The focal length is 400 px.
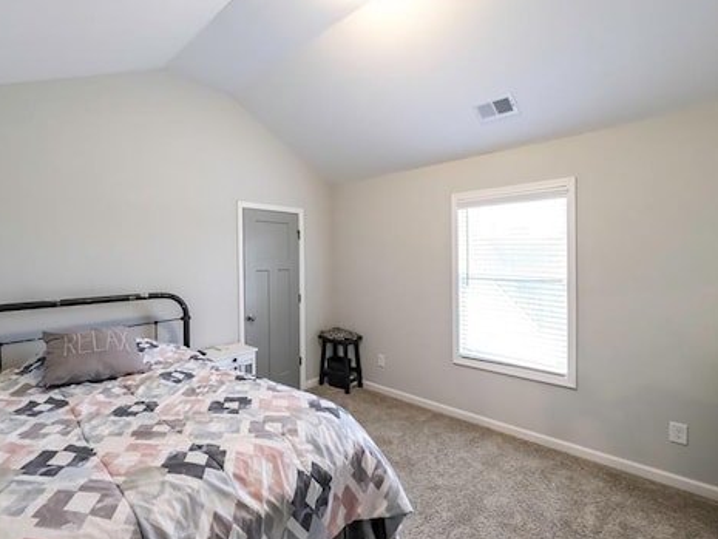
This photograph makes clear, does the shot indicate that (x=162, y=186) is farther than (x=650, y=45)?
Yes

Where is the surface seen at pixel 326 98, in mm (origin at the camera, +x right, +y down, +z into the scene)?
(-266, -1393, 3211)

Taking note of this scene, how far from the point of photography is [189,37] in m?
2.62

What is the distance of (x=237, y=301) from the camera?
3692 mm

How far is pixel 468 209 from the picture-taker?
3.40m

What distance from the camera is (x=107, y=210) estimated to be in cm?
289

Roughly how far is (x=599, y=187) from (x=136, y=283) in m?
3.44

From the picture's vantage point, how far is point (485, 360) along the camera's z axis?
10.9ft

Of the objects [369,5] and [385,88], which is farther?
[385,88]

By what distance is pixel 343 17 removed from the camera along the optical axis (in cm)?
248

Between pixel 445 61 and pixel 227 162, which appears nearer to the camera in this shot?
pixel 445 61

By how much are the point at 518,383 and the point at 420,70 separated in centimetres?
244

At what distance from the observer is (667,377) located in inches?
96.6

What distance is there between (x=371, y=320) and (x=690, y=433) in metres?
2.65

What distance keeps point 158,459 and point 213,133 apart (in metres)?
2.91

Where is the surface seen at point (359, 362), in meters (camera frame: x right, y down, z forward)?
(0.00, 1.01, 4.30)

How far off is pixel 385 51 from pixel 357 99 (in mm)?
544

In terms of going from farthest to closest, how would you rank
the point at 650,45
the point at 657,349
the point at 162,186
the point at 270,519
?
1. the point at 162,186
2. the point at 657,349
3. the point at 650,45
4. the point at 270,519

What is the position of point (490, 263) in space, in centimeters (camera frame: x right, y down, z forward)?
(109, -5, 331)

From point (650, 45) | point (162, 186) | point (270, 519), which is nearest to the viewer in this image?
point (270, 519)

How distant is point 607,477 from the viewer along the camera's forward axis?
252cm

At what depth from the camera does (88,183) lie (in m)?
2.80

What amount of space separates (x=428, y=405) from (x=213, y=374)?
219 centimetres
